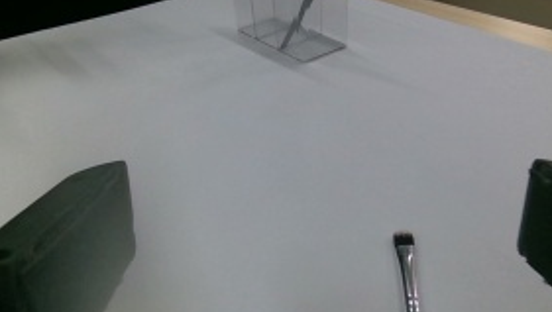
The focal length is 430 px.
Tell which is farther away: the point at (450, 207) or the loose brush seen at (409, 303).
the point at (450, 207)
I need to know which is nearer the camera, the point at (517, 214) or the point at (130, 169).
the point at (517, 214)
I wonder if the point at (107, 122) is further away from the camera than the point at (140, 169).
yep
